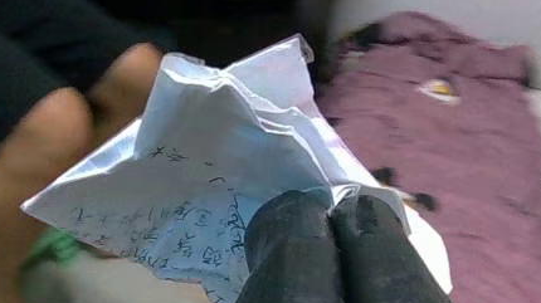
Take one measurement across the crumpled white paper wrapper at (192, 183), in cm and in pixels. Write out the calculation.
True size ≈ 6.9 cm
Endpoints: (25, 202), (362, 165)
Size in pixels = √((362 − 25)² + (202 − 165)²) = 339 px
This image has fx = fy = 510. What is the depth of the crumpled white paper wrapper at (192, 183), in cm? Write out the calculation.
Depth = focal length × true size / size in pixels = 510 × 6.9 / 339 = 10.4 cm
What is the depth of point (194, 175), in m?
0.106
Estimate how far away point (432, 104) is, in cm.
104.0
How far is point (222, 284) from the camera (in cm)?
12.2
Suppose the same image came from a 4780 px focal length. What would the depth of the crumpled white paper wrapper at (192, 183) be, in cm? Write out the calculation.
Depth = focal length × true size / size in pixels = 4780 × 6.9 / 339 = 97.3 cm
